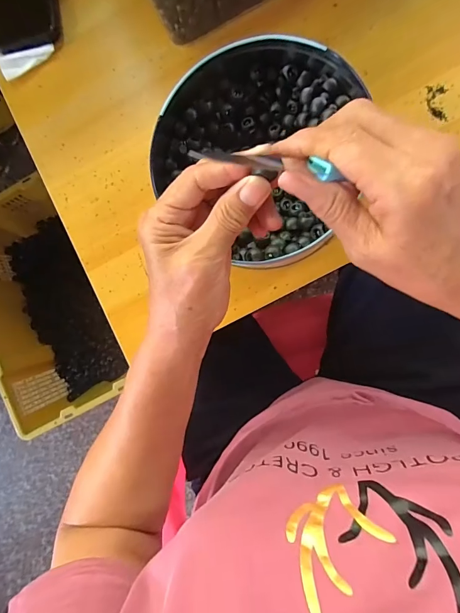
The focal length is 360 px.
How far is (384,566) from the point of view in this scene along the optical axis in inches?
7.55

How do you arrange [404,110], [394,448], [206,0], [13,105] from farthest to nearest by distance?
[13,105] → [404,110] → [206,0] → [394,448]

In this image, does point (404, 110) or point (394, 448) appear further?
point (404, 110)

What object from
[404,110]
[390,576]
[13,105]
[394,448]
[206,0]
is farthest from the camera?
[13,105]

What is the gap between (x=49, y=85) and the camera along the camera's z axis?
1.253ft

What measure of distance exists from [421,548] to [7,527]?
114.7cm

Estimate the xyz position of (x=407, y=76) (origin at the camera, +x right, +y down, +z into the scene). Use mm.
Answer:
(175, -229, 347)

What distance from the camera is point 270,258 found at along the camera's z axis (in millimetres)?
317

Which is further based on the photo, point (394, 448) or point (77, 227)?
point (77, 227)

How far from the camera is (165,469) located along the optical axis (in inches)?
12.62

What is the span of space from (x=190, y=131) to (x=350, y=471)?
0.318 meters

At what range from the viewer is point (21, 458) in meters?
0.966

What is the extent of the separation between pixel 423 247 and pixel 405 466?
15.1 centimetres

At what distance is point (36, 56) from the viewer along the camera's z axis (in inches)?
14.69

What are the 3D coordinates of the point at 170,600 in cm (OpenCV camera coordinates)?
(-3.0, 14.6, 19.2)

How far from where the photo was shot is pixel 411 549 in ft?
0.639

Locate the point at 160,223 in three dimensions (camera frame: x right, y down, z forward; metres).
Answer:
(-0.043, -0.052, 0.216)

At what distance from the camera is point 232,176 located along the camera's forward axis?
21.0 centimetres

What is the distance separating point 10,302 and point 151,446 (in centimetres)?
68.3

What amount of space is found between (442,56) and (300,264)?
247mm

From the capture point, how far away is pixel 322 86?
31.3 cm

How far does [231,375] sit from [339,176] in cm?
36.0
